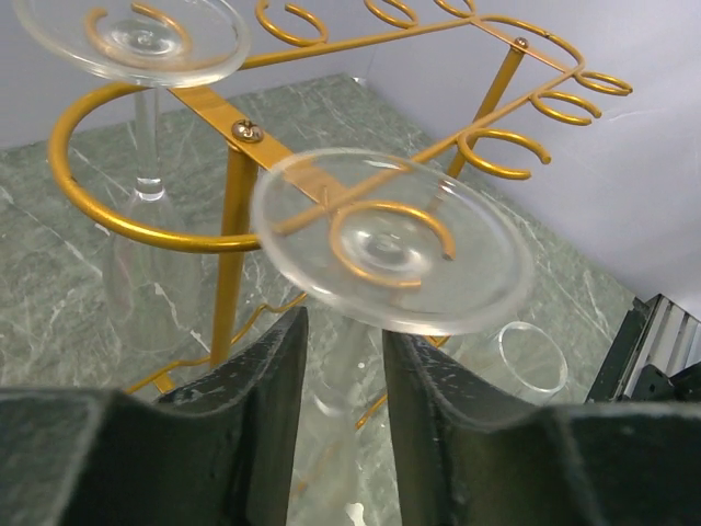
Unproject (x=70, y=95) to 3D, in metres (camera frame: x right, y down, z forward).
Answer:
(-0.350, -0.213, 0.532)

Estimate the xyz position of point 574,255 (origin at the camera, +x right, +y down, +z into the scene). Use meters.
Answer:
(0.388, -0.017, 0.735)

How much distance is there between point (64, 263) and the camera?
445mm

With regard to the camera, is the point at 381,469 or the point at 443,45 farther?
the point at 443,45

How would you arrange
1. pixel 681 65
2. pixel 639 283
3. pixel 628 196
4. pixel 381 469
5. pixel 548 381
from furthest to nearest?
pixel 639 283 > pixel 628 196 > pixel 681 65 > pixel 381 469 > pixel 548 381

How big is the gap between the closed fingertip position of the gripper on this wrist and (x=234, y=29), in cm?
11.4

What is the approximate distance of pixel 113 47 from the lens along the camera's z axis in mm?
133

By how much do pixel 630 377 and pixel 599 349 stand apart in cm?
5.3

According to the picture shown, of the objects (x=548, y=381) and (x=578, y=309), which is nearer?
(x=548, y=381)

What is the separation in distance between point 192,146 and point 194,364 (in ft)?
1.129

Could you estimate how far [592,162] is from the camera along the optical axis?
71.4 cm

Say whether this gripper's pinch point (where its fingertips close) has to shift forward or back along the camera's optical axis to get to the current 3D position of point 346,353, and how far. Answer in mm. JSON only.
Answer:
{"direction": "forward", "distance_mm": 322}

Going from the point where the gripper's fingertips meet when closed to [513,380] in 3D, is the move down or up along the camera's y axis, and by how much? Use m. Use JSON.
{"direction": "down", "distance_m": 0.063}

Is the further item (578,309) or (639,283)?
(639,283)

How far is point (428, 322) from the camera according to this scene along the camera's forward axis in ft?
0.341

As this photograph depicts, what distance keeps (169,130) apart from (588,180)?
2.243ft

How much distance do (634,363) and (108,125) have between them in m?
0.819

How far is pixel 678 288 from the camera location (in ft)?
2.339

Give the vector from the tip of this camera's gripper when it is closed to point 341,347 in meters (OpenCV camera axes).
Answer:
(-0.010, 0.072, 0.324)

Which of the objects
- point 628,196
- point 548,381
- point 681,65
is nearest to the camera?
point 548,381

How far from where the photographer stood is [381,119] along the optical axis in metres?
0.828

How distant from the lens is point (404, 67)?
0.867 meters

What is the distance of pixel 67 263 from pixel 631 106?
78.8 cm

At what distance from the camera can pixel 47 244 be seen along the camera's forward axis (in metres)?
0.452

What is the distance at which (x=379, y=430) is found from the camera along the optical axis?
0.433 metres

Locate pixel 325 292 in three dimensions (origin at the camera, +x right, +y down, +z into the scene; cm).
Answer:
(-0.5, 0.6, 9.8)

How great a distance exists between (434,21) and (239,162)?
0.794 meters
